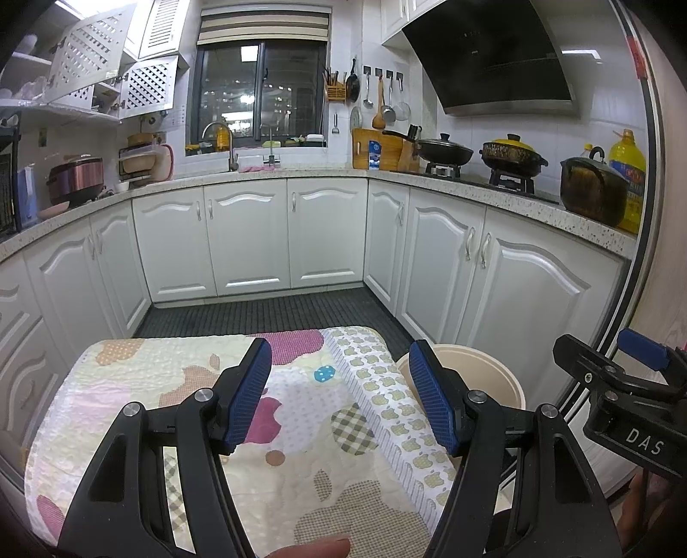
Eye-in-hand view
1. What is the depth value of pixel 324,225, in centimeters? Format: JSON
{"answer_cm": 149.6}
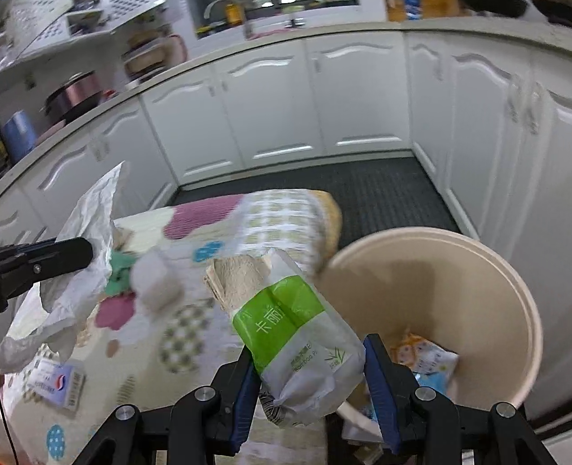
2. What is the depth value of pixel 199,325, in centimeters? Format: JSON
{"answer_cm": 21.9}
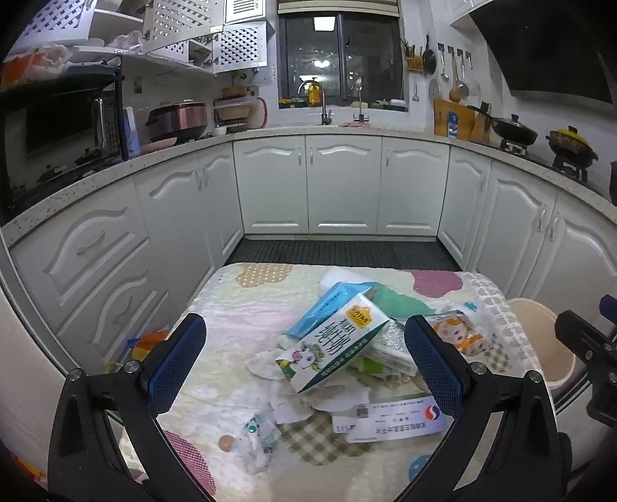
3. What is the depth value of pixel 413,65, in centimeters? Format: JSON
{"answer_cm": 130.9}
